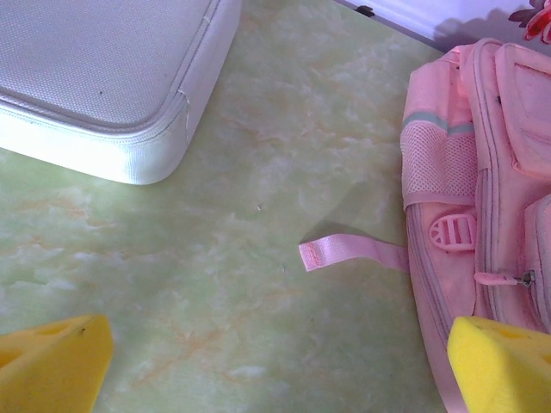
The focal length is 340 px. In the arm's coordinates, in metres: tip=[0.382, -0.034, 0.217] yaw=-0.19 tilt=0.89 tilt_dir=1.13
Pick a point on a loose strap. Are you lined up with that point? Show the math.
Loose strap: at (353, 253)
Going straight down, the gripper lands at: (210, 320)
Offset right in the picture ≈ 0.123 m
Offset up in the picture ≈ 0.059 m
Picture right, in the arm's axes = (cos(yaw), sin(yaw)) = (cos(-0.19), sin(-0.19)) = (0.982, -0.189)
Picture up, in the arm's axes = (-sin(yaw), cos(yaw)) = (0.189, 0.982)
Move = offset right × picture right + offset up × picture up = 0.123 × (0.982, -0.189) + 0.059 × (0.189, 0.982) = (0.132, 0.035) m
Goal = tip + move = (0.382, -0.034) + (0.132, 0.035) = (0.514, 0.001) m
Distance to move = √(0.132² + 0.035²) = 0.137 m
Lined up (within 0.02 m)? 0.137 ≥ 0.02, so no
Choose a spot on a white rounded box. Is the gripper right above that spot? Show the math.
White rounded box: at (104, 77)
Going straight down, the gripper lands at: (210, 320)
Offset right in the picture ≈ -0.087 m
Offset up in the picture ≈ 0.145 m
Picture right, in the arm's axes = (cos(yaw), sin(yaw)) = (cos(-0.19), sin(-0.19)) = (0.982, -0.189)
Picture up, in the arm's axes = (-sin(yaw), cos(yaw)) = (0.189, 0.982)
Move = offset right × picture right + offset up × picture up = -0.087 × (0.982, -0.189) + 0.145 × (0.189, 0.982) = (-0.058, 0.159) m
Goal = tip + move = (0.382, -0.034) + (-0.058, 0.159) = (0.324, 0.125) m
Distance to move = √((-0.058)² + 0.159²) = 0.169 m
Lined up (within 0.02 m)? 0.169 ≥ 0.02, so no
